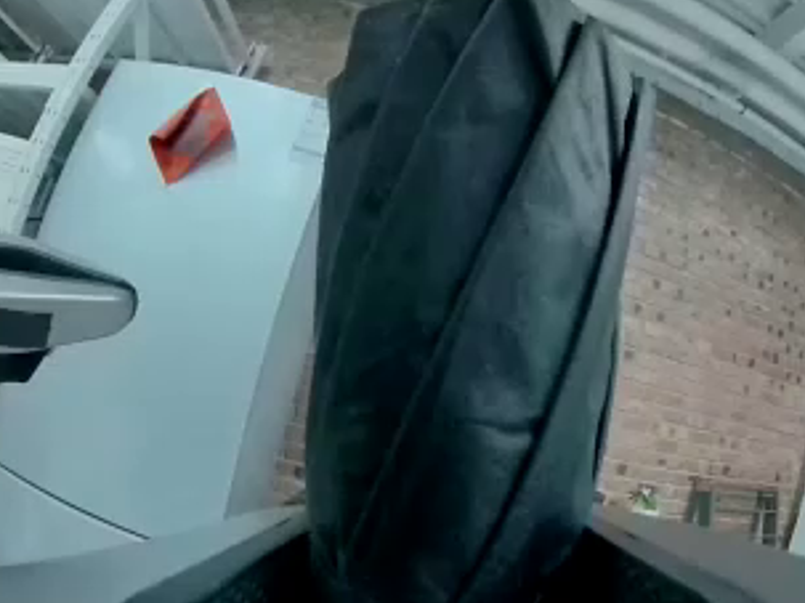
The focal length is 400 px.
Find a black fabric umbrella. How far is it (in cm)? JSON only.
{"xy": [487, 115], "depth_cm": 7.0}
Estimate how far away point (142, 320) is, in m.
0.589
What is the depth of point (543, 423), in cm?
7.5
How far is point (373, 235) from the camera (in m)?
0.075
